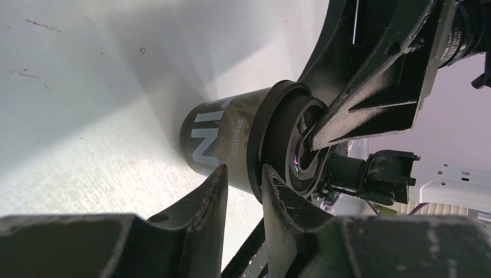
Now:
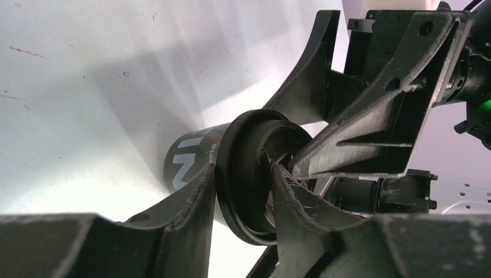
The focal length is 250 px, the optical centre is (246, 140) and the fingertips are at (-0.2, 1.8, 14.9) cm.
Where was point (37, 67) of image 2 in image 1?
[54, 42]
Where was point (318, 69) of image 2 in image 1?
[341, 46]
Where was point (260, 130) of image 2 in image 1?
[293, 106]
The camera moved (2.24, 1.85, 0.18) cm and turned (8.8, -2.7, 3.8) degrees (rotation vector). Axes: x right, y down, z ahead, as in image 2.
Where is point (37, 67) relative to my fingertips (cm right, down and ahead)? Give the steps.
Match in image 1: (54, 42)
Lens distortion: small
Without the rotation = (54, 42) rotated by (-8.8, 2.7, -3.8) degrees = (75, 98)
Parallax in x = 75 - 37 = 38 px
Pixels from centre = 75 - 246 = -171 px
Depth = (focal length * move right - pixels from centre * move ahead) / parallax = (250 * 2.24 - (-171) * 0.18) / 38 = (560 - (-30.78)) / 38 = 590.78 / 38 = 15.5 cm
Right of the camera ~ -13.2 cm
Down from the camera ~ -4.6 cm
Offset = (right, down, depth) - fingertips = (-13.2, -4.6, 15.5) - (-0.2, 1.8, 14.9) = (-13.0, -6.4, 0.6) cm
Between the fingers? no
